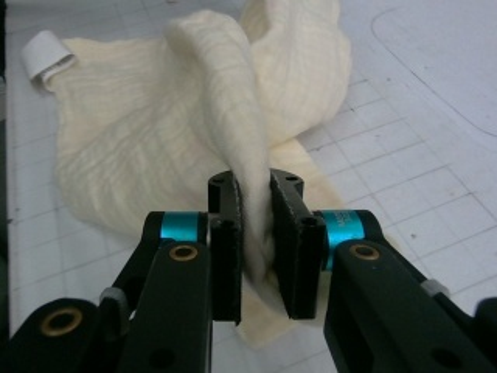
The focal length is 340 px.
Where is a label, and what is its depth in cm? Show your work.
Position in the image: (45, 58)
Edge pixels: (26, 73), (63, 42)
Span in the image = √((63 − 26)² + (73 − 42)²) = 48 px
True span ≈ 3.4 cm
Depth = focal length × true span / span in the image = 340 × 3.4 / 48 = 24.1 cm
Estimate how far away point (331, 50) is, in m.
0.187
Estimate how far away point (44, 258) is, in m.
0.175
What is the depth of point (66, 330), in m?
0.052
